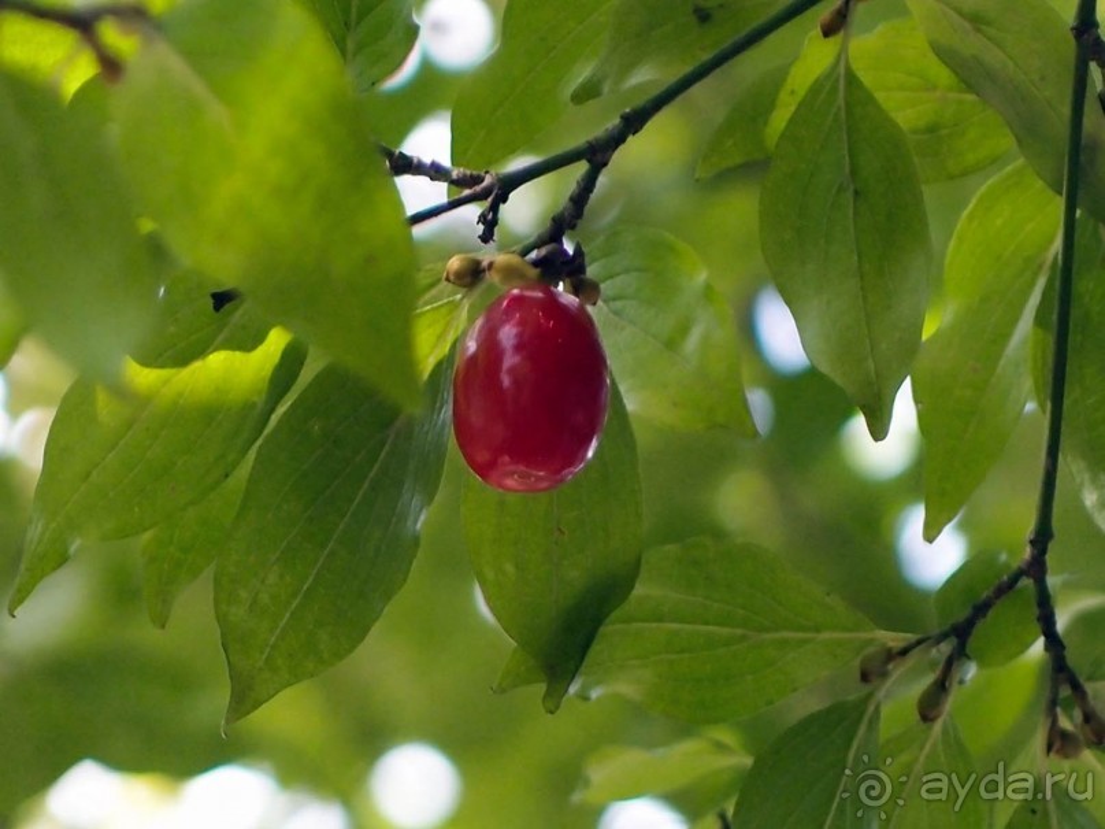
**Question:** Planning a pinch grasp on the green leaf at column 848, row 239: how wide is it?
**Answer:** Just about 0.6 in.

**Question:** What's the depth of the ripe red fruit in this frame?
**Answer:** The camera is 8.4 in from the ripe red fruit.

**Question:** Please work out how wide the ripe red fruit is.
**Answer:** Around 0.6 in, I'd say.

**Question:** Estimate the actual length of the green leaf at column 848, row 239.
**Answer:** It measures roughly 1.4 in.

